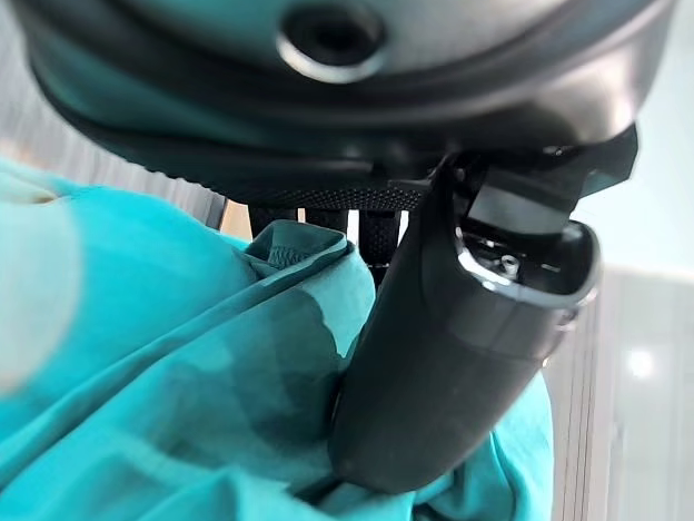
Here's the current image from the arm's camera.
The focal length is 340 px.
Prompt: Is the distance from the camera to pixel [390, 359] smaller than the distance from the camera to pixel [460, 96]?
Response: No

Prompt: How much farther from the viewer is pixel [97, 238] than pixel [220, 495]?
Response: Approx. 7.1 centimetres

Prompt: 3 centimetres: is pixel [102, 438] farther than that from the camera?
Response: Yes

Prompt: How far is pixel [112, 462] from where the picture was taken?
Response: Approx. 6.8 centimetres

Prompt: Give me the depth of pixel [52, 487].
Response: Approx. 6.6 centimetres

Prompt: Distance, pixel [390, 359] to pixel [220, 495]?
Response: Approx. 4.7 centimetres

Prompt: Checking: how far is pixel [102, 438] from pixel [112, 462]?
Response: Approx. 0.6 centimetres

